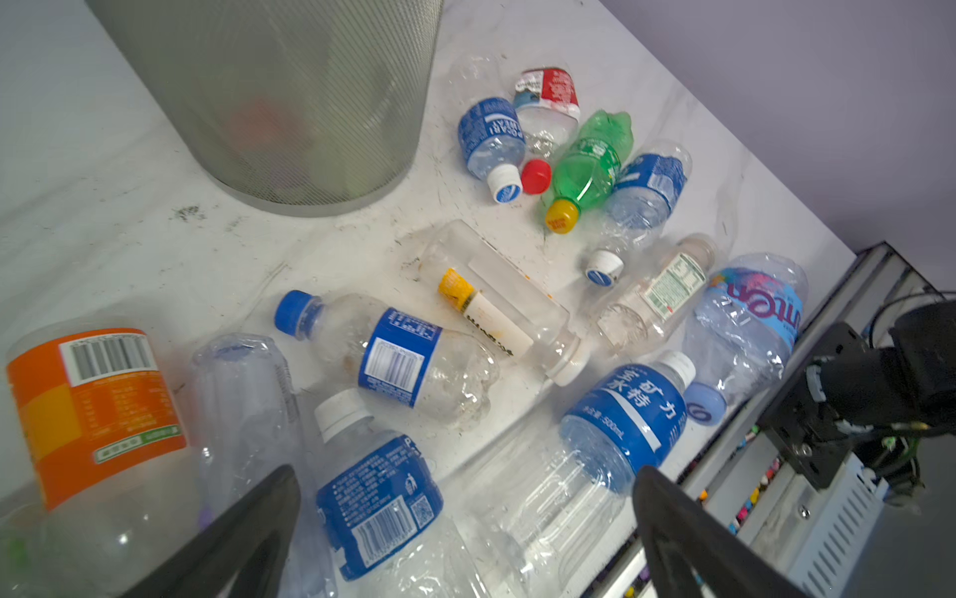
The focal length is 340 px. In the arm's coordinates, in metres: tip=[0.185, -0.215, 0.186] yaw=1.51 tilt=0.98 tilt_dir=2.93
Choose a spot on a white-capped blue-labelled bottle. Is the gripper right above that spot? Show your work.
White-capped blue-labelled bottle: at (376, 498)
Going straight down, the gripper lands at: (427, 487)
Error right in the image ≈ -0.028 m
Error up in the image ≈ -0.005 m
Image right, in the arm's axes = (cos(yaw), sin(yaw)) = (cos(1.51), sin(1.51)) = (0.061, 0.998)
Image up, in the arm's axes = (-sin(yaw), cos(yaw)) = (-0.998, 0.061)
Move = error right × image right + error up × image up = -0.028 × (0.061, 0.998) + (-0.005) × (-0.998, 0.061) = (0.003, -0.028) m
Target = tip + move = (0.185, -0.215) + (0.003, -0.028) = (0.188, -0.243) m
Distance to move = √(0.003² + (-0.028)²) = 0.028 m
Lined up (within 0.02 m)? 0.028 ≥ 0.02, so no
